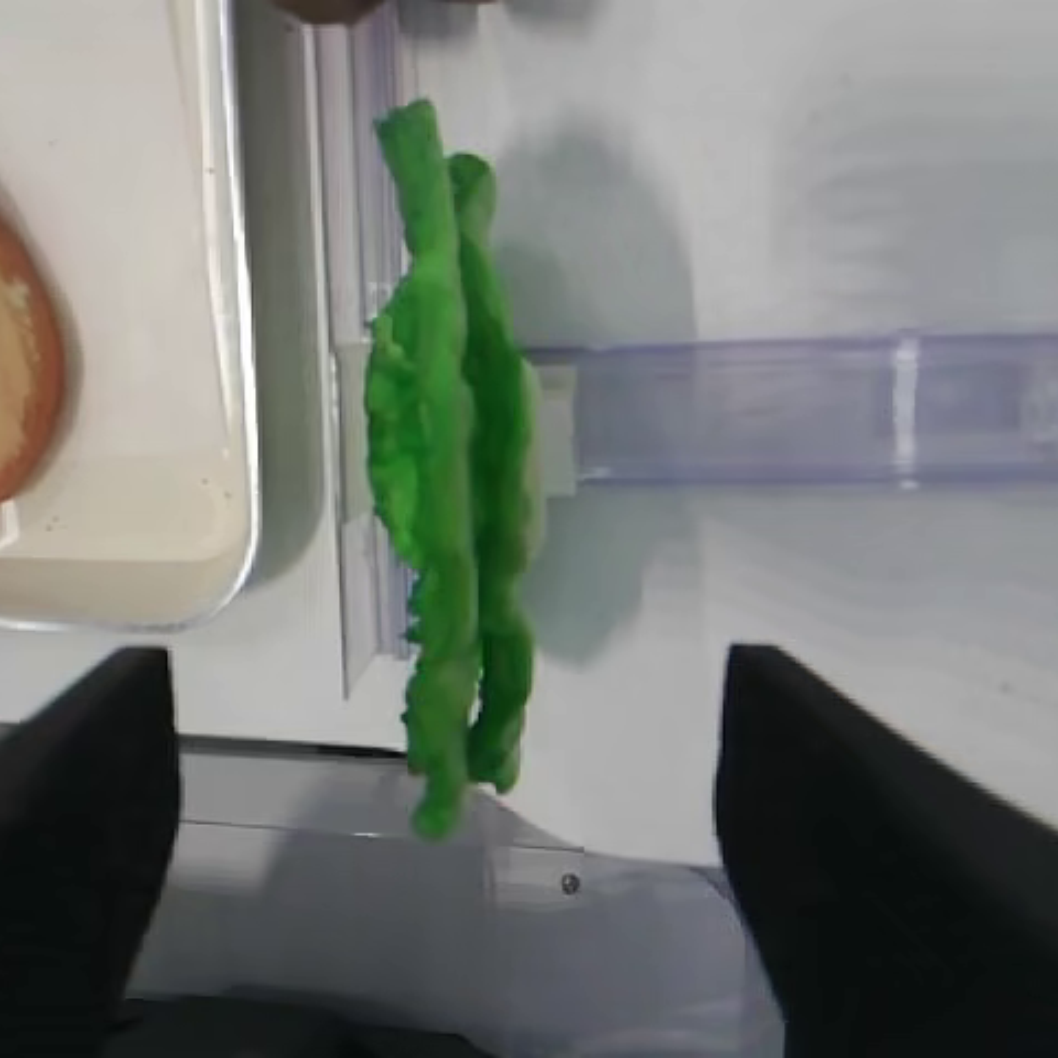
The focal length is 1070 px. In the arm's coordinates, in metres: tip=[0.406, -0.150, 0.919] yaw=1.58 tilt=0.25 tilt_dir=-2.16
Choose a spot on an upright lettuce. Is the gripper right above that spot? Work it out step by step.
Upright lettuce: pixel (457, 452)
Spot straight below the gripper: (481, 643)
Offset right in the picture: about -0.004 m
Offset up in the picture: about 0.026 m
Picture right, in the arm's axes = (cos(yaw), sin(yaw)) = (cos(1.58), sin(1.58)) = (-0.009, 1.000)
Picture up, in the arm's axes = (-sin(yaw), cos(yaw)) = (-1.000, -0.009)
Move = offset right * picture right + offset up * picture up = -0.004 * (-0.009, 1.000) + 0.026 * (-1.000, -0.009) = (-0.026, -0.004) m
Goal = tip + move = (0.406, -0.150) + (-0.026, -0.004) = (0.380, -0.154) m
Distance to move = sqrt((-0.026)^2 + (-0.004)^2) = 0.026 m
Lined up (within 0.02 m)? 0.026 >= 0.02, so no
